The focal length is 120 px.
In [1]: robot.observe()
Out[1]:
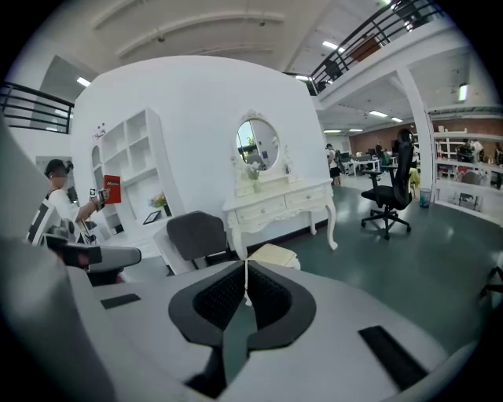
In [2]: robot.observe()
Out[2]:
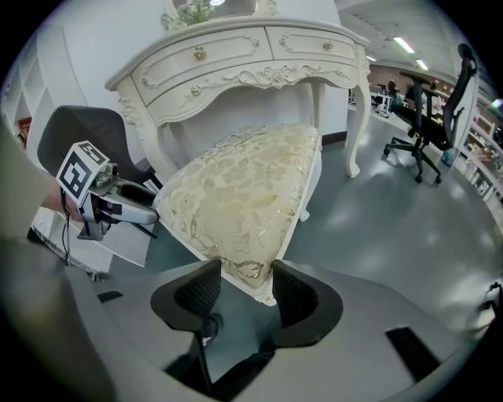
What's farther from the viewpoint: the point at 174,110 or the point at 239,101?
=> point at 239,101
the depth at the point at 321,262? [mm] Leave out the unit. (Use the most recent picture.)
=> 417
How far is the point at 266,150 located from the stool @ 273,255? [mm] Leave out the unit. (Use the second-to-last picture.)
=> 1019
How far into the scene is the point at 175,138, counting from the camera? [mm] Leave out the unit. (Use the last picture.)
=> 572
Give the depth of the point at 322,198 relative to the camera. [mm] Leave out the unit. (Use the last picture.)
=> 592
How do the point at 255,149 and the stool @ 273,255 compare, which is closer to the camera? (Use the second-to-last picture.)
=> stool @ 273,255
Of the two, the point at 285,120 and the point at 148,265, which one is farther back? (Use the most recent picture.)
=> point at 285,120
